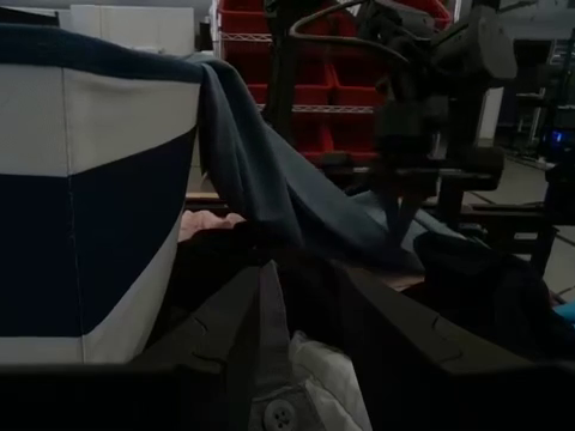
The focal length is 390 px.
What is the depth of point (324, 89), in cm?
199.3
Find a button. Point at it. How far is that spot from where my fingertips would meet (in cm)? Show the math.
Where the fingertips would meet: at (306, 287), depth ≈ 11.0 cm
Button: at (279, 412), depth ≈ 18.2 cm
Forward = object depth - fingertip depth = 18.2 - 11.0 = 7.2 cm
Right of the fingertips ≈ -0.6 cm
Down from the fingertips ≈ 7.2 cm
Total distance = sqrt(forward^2 + right^2 + down^2) = sqrt(7.2^2 + (-0.6)^2 + 7.2^2) = 10.2 cm
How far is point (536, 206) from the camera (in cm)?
82.3
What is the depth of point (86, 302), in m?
0.145
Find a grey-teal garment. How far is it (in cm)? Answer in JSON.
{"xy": [271, 186], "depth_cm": 27.3}
